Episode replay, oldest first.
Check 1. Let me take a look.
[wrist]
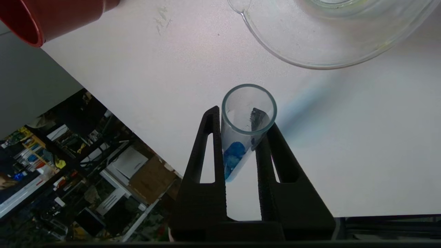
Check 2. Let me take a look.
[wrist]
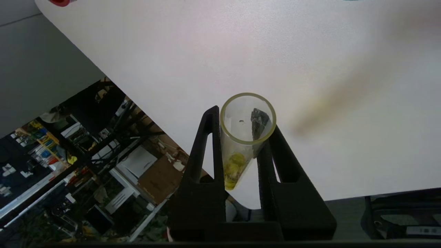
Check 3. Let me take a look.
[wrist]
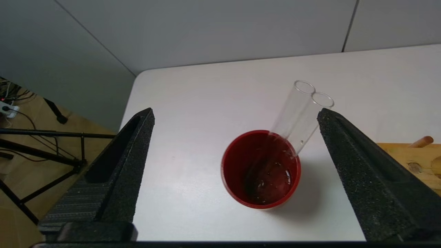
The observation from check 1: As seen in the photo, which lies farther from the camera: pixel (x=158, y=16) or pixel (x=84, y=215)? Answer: pixel (x=84, y=215)
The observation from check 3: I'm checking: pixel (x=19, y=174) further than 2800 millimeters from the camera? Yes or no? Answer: no
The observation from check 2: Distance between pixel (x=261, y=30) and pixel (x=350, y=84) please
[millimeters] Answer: about 92 millimeters
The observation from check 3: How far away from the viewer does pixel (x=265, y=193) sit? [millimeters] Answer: about 291 millimeters
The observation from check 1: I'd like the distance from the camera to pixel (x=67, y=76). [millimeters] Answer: about 731 millimeters
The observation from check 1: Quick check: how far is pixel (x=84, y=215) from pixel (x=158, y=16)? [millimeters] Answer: about 2762 millimeters
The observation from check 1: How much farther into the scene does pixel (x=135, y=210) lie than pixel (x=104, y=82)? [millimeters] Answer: about 2333 millimeters
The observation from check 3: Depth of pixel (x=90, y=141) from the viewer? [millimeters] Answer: about 1468 millimeters
